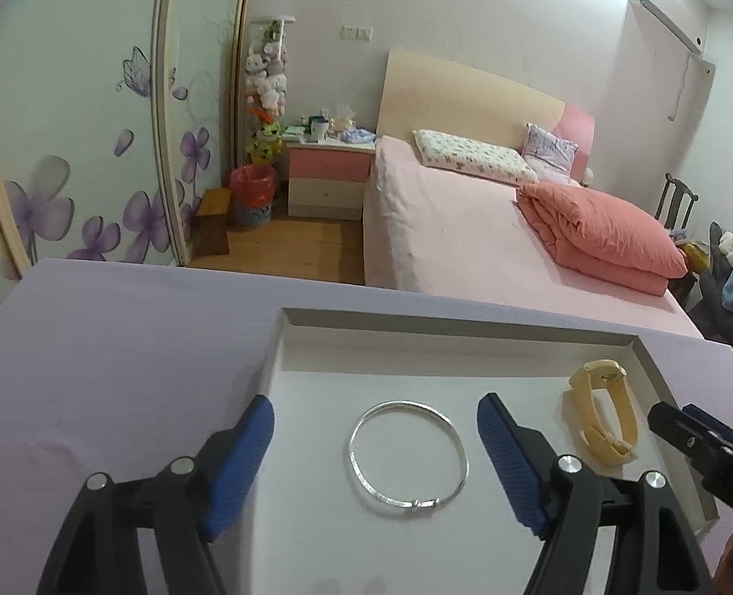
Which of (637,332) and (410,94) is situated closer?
(637,332)

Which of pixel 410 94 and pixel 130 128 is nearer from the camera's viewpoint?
pixel 130 128

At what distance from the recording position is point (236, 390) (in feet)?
0.624

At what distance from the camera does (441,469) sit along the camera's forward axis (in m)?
0.166

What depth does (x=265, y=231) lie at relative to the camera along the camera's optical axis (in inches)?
66.65

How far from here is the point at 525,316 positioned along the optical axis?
25.5 centimetres

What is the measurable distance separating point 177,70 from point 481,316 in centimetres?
145.7

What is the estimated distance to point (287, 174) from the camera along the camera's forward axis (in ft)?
5.894

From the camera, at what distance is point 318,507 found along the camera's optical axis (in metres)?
0.141

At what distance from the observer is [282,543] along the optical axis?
12.3 cm

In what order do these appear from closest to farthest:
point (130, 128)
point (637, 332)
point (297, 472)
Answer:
point (297, 472) → point (637, 332) → point (130, 128)

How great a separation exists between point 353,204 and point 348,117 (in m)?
0.550

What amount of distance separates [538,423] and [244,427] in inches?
7.79

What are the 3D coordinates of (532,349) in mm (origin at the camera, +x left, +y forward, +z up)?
(-130, 231, -40)

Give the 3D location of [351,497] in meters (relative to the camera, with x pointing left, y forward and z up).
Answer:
(0.009, 0.149, -0.104)

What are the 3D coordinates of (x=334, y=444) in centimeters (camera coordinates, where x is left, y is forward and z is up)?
(1.9, 17.1, -8.3)

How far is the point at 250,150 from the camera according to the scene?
67.17 inches

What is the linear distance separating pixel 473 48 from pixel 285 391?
83.79 inches

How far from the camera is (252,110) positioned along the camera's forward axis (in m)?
1.550

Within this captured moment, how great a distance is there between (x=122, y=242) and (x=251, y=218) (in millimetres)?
833

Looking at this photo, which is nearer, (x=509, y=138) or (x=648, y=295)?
(x=648, y=295)

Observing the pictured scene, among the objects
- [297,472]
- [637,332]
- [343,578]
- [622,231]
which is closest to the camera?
[343,578]

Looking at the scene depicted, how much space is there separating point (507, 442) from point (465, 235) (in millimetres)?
1039
